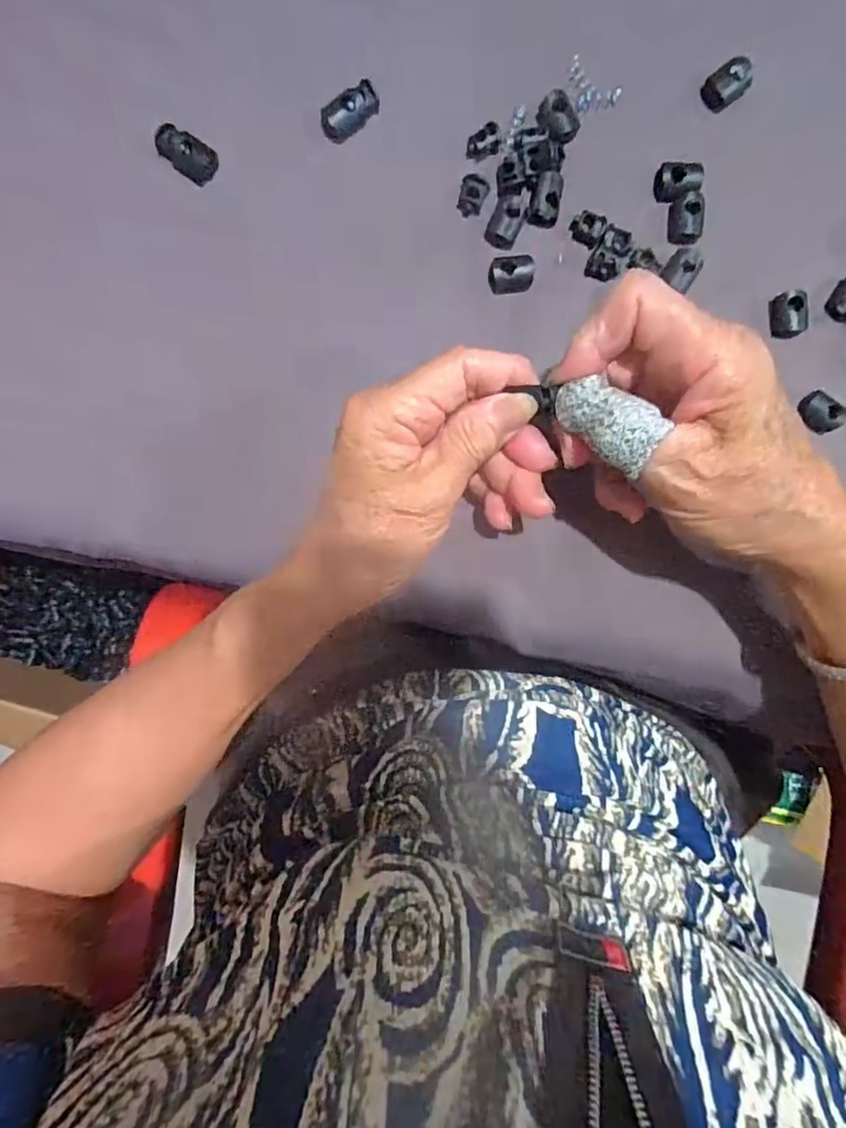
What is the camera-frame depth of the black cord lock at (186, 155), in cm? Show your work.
Edges: (154, 133), (215, 175)
Real size parallel to the image plane ≈ 3.5 cm
Size in the image = √((215 - 154)² + (175 - 133)²) = 74 px
Focal length ≈ 580 px
Distance from the camera = focal length · real size / size in the image = 580 · 3.5 / 74 = 27.4 cm
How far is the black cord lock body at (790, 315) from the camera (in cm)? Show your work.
Edges: (788, 291), (788, 339)
Real size parallel to the image plane ≈ 2.4 cm
Size in the image = 339 - 291 = 48 px
Distance from the camera = focal length · real size / size in the image = 580 · 2.4 / 48 = 29.0 cm
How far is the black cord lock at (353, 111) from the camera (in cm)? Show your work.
Edges: (323, 132), (376, 92)
Real size parallel to the image plane ≈ 3.1 cm
Size in the image = √((376 - 323)² + (132 - 92)²) = 66 px
Distance from the camera = focal length · real size / size in the image = 580 · 3.1 / 66 = 27.2 cm
